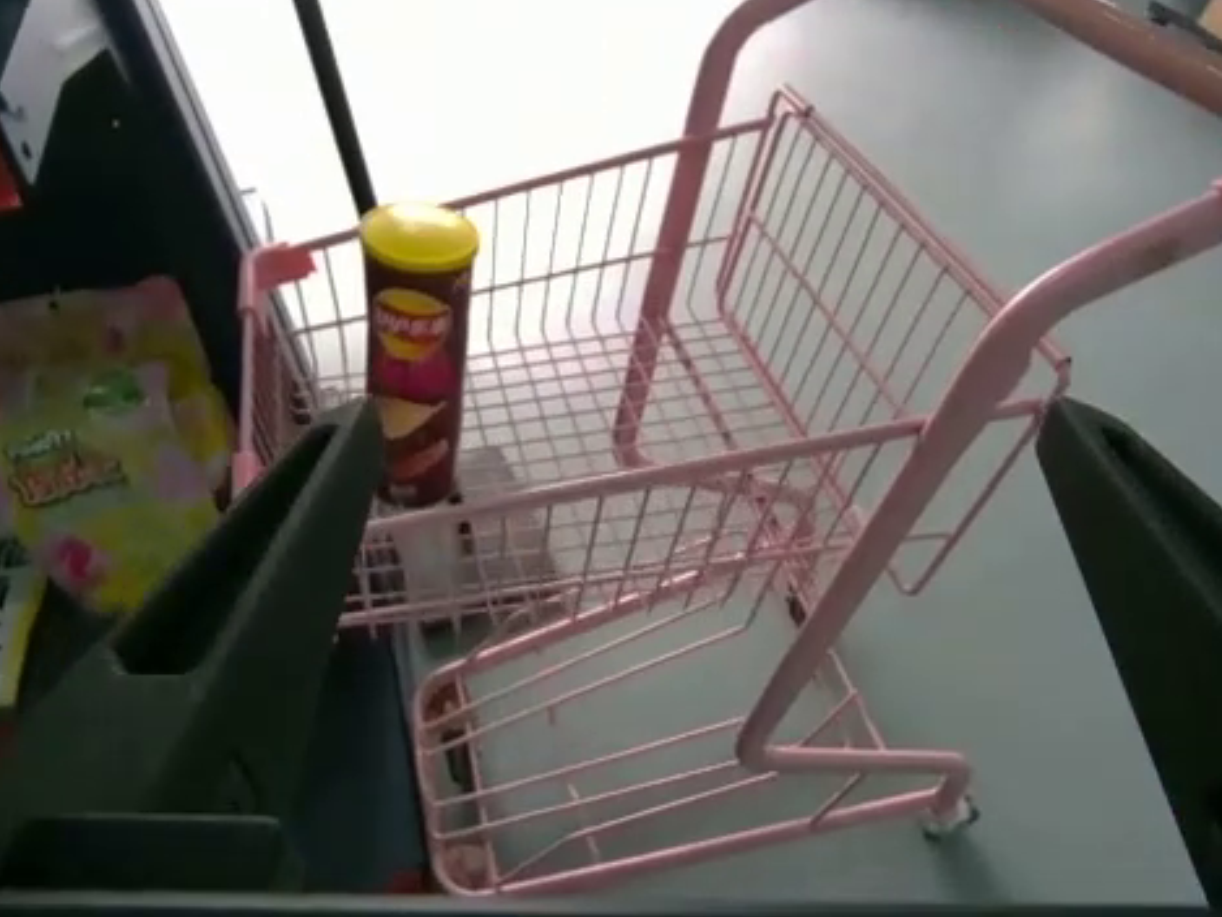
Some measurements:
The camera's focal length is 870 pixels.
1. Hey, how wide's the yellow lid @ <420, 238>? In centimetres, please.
~6.3 cm.
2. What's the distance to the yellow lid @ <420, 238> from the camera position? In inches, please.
~19.3 in.
